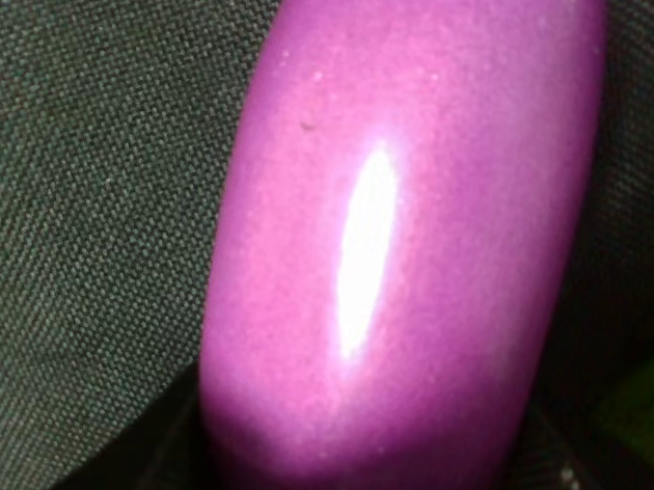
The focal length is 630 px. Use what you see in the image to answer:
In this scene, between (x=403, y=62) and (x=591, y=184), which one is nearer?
(x=403, y=62)

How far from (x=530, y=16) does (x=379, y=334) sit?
0.131 ft

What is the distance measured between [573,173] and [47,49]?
0.102 metres

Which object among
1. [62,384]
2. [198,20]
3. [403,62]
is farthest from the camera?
[62,384]

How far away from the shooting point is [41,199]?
13.6 cm

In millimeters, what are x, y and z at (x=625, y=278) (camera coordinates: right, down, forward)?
(64, 7, 136)

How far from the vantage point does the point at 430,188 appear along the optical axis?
0.234 feet

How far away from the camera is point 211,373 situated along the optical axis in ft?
0.277

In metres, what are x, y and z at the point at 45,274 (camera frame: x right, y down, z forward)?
(-0.063, 0.007, 0.142)

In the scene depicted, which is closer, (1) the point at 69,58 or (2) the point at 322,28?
(2) the point at 322,28

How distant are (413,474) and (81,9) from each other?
0.104 m

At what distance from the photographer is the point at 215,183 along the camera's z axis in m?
0.134

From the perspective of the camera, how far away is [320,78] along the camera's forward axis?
0.247ft

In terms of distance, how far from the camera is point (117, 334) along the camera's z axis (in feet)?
0.484

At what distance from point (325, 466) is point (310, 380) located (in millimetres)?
11

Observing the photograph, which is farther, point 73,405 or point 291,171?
point 73,405

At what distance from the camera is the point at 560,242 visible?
78 mm

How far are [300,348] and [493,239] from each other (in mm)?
26

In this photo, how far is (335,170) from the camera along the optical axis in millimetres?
74

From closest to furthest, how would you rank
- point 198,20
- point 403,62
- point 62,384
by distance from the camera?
point 403,62, point 198,20, point 62,384

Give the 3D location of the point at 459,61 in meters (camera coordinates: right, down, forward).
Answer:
(0.015, -0.020, 0.071)

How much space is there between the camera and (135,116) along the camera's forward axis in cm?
12.9

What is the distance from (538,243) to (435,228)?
0.043 feet
